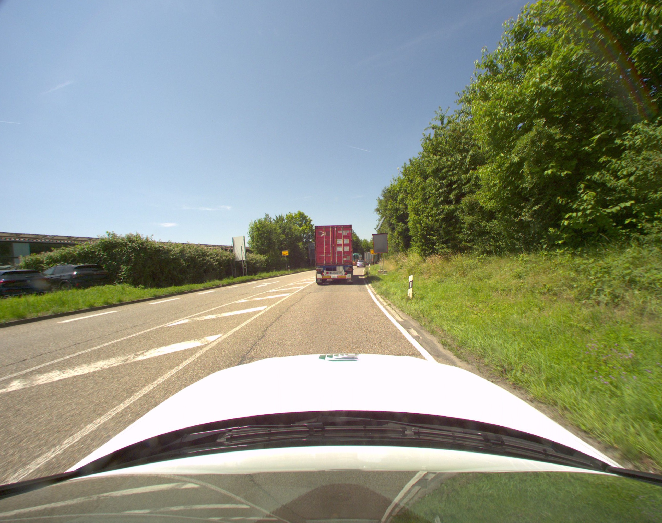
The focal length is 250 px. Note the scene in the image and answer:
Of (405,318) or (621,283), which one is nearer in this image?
(621,283)

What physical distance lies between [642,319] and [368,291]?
9.09m

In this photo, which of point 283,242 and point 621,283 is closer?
point 621,283

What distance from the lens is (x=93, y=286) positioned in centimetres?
1234

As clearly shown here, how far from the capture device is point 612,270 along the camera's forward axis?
4.56 metres

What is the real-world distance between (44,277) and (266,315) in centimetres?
1177

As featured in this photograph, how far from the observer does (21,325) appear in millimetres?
6552

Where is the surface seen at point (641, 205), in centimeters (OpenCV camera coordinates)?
(631, -111, 511)

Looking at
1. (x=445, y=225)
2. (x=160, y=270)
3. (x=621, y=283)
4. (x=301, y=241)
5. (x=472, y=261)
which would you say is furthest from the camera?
(x=301, y=241)

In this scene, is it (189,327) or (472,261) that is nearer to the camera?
(189,327)

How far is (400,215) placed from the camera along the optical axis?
24555mm

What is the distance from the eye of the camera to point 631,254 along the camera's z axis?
4.93 meters

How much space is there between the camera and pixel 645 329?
3533 mm

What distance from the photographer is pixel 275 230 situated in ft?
125

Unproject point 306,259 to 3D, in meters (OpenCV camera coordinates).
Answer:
(-5.89, -0.22, 50.08)

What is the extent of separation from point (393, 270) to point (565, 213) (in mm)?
16233

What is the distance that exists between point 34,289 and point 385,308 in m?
14.6

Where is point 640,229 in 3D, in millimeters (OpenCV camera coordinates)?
(6719, -673, 5466)

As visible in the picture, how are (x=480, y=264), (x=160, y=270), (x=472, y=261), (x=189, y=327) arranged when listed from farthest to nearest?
(x=160, y=270)
(x=472, y=261)
(x=480, y=264)
(x=189, y=327)

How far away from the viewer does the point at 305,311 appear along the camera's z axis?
7621 mm

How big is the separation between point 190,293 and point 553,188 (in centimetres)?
1609

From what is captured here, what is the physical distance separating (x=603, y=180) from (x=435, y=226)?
8.50 metres

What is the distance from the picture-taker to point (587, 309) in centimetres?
448
